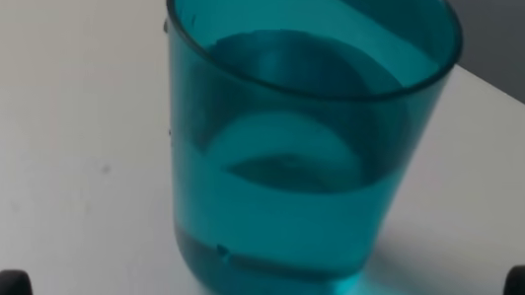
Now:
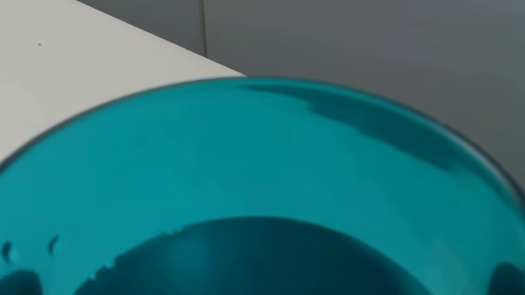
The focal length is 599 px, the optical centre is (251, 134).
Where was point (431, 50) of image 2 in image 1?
out of view
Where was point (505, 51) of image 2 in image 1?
out of view
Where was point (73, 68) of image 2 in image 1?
out of view
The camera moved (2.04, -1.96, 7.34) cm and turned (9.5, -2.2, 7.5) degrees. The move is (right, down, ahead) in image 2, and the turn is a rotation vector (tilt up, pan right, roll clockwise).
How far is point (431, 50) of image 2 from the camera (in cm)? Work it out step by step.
Match in image 1: out of view, so can't triangulate
Depth by eye: about 36.0 cm
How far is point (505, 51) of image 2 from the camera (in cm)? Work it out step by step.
Match in image 1: out of view, so can't triangulate
Depth by eye: about 33.5 cm
